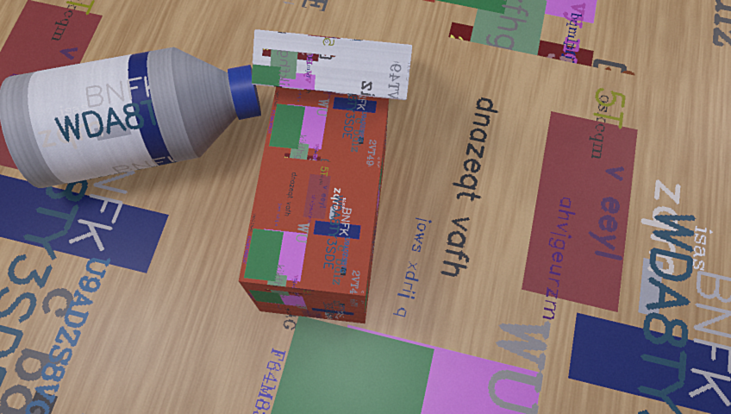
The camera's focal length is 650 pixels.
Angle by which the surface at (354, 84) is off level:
33°
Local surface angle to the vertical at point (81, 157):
24°
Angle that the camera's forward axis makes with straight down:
21°
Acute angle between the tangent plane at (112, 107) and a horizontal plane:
23°
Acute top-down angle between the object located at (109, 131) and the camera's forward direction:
78°
